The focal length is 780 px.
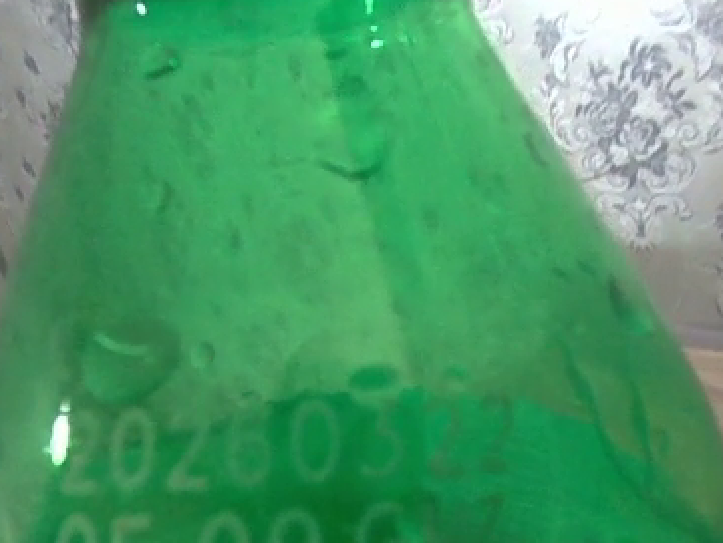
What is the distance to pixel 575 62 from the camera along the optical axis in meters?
0.265

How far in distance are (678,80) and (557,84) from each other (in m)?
0.041

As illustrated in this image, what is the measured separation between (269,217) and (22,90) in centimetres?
47.0

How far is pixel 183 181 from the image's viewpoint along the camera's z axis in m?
0.064

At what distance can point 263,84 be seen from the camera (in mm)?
66

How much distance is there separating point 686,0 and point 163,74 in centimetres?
21.4

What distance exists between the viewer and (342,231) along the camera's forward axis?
63 mm

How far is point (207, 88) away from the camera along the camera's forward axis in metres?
0.066

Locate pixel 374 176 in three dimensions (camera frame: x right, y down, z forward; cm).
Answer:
(0.1, -0.8, 6.5)

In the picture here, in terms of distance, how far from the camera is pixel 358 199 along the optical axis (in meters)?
0.064

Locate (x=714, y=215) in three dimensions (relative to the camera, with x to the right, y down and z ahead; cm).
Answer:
(11.8, -1.8, 26.0)

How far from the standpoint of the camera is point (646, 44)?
248mm

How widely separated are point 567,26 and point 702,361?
116 mm

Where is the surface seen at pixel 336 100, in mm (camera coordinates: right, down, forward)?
(-2, -14, 66)

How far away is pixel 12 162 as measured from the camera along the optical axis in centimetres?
52.8

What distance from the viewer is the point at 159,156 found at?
6.5 cm
